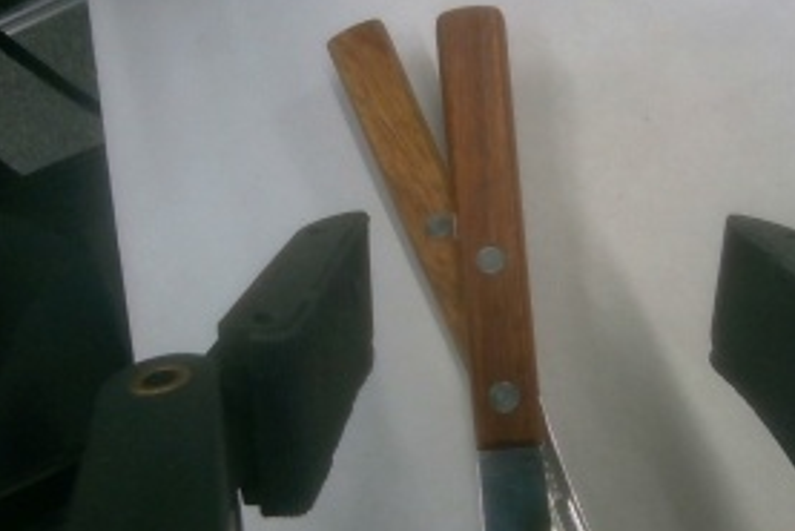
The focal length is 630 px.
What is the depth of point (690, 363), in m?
0.136
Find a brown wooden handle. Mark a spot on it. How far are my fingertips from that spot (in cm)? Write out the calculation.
Where the fingertips would meet: at (536, 249), depth ≈ 11.2 cm
Brown wooden handle: at (472, 53), depth ≈ 14.3 cm
Ahead = object depth - fingertip depth = 14.3 - 11.2 = 3.1 cm
Right of the fingertips ≈ -1.2 cm
Down from the fingertips ≈ -4.3 cm
Straight-line distance = √(ahead² + right² + down²) = √(3.1² + (-1.2)² + (-4.3)²) = 5.4 cm
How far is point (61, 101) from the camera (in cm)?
104.0
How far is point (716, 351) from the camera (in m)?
0.097
